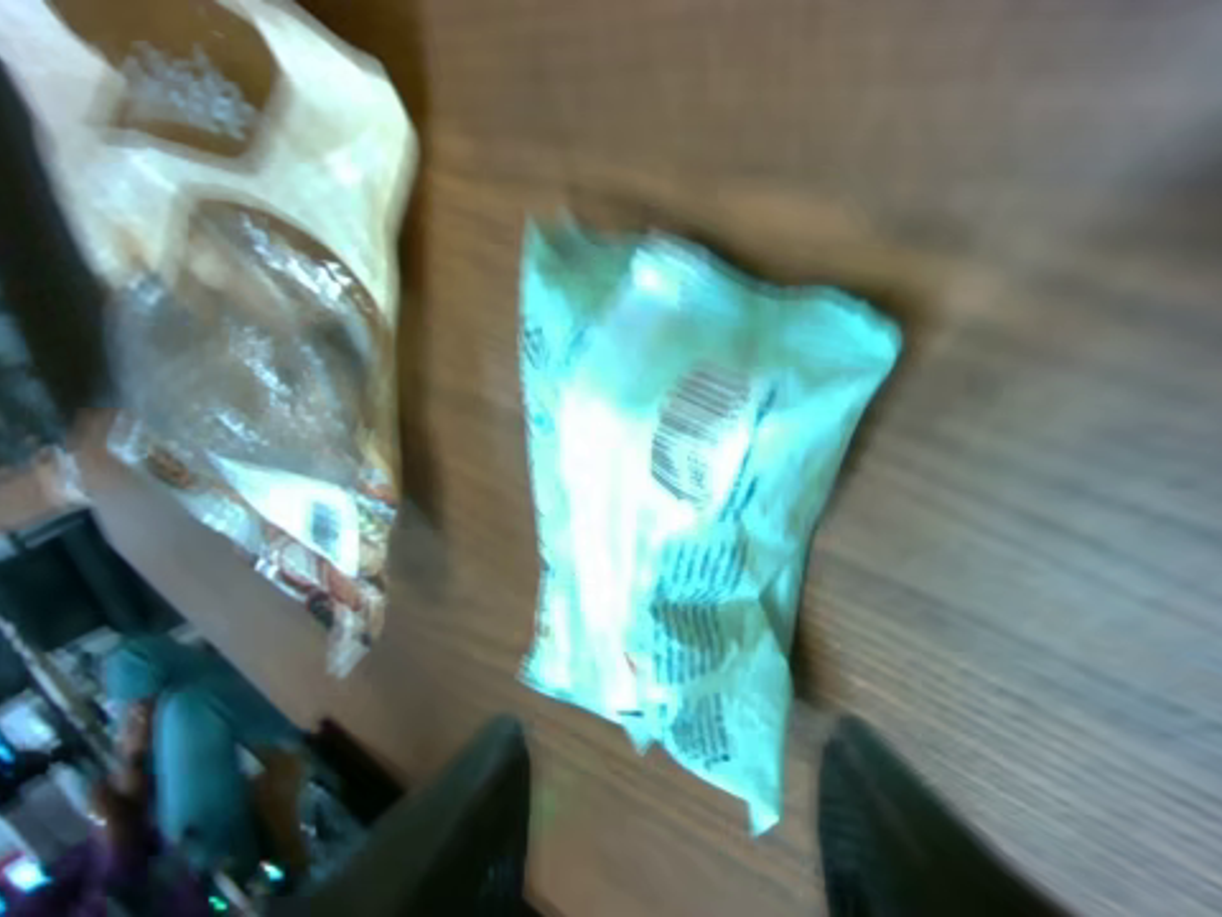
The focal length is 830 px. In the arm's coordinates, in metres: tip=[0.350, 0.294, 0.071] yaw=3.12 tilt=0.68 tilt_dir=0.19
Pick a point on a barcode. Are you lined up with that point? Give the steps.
Barcode: at (691, 434)
Spot straight below the gripper: (955, 458)
Gap right in the image ≈ -0.035 m
Gap up in the image ≈ 0.006 m
Image right, in the arm's axes = (cos(yaw), sin(yaw)) = (cos(3.12), sin(3.12)) = (-1.000, 0.022)
Image up, in the arm's axes = (-sin(yaw), cos(yaw)) = (-0.022, -1.000)
Move = gap right × image right + gap up × image up = -0.035 × (-1.000, 0.022) + 0.006 × (-0.022, -1.000) = (0.035, -0.007) m
Target = tip + move = (0.350, 0.294) + (0.035, -0.007) = (0.385, 0.287) m
Length of the move = √(0.035² + (-0.007)²) = 0.036 m
Lined up (within 0.02 m)? 0.036 ≥ 0.02, so no
